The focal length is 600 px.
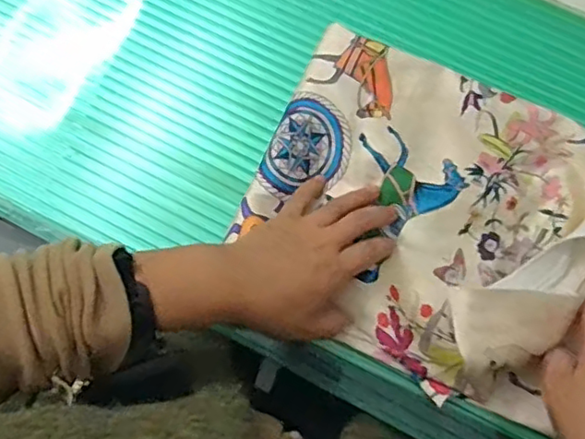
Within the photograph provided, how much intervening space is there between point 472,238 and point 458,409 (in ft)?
0.431

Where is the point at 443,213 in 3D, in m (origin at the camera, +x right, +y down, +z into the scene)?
(0.125, -0.009, 0.493)

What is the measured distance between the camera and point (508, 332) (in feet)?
1.456

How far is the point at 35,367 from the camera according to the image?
1.176 feet

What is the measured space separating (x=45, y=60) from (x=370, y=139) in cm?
44.8

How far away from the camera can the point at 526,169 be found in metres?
0.505

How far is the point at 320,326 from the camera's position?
1.484 feet

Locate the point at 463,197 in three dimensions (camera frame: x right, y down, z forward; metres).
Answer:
(0.142, -0.022, 0.494)

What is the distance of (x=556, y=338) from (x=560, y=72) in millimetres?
262

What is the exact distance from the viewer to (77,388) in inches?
14.69

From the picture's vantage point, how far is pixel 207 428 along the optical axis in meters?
0.341

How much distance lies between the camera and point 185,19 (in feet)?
2.399

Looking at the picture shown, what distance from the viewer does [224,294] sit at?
40.1cm

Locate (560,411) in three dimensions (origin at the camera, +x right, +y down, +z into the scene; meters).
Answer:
(0.180, 0.124, 0.418)

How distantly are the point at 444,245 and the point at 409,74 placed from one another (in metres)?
0.152

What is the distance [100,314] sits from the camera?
14.35 inches
